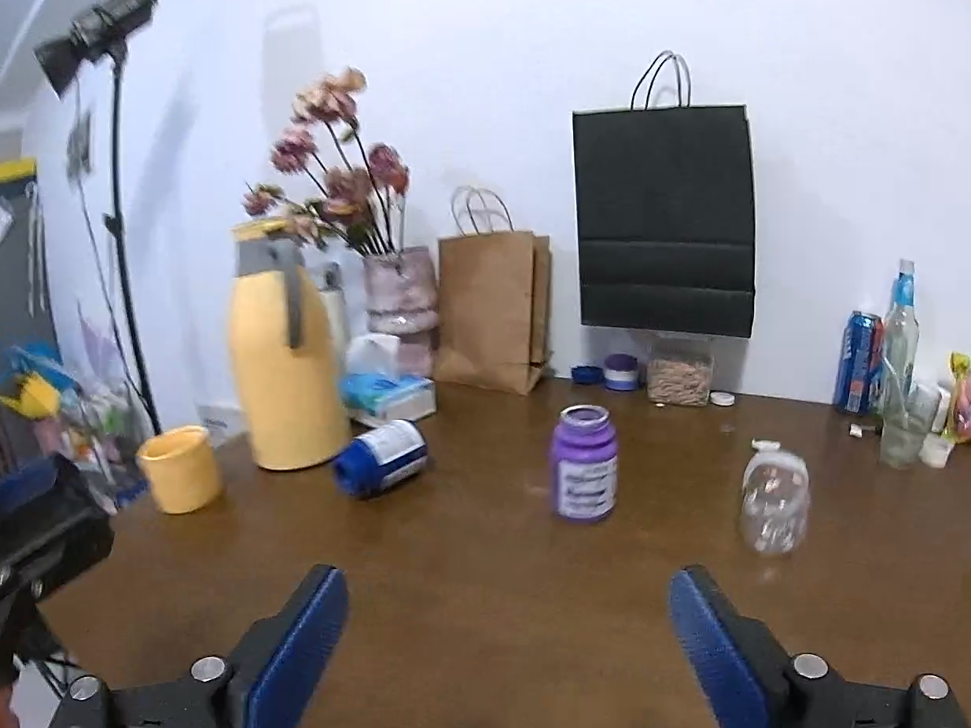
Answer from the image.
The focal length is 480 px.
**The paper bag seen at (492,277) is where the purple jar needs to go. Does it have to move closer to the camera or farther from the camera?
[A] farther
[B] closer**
A

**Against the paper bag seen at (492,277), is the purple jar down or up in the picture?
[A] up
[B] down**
B

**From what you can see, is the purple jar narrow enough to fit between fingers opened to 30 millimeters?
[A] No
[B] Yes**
A

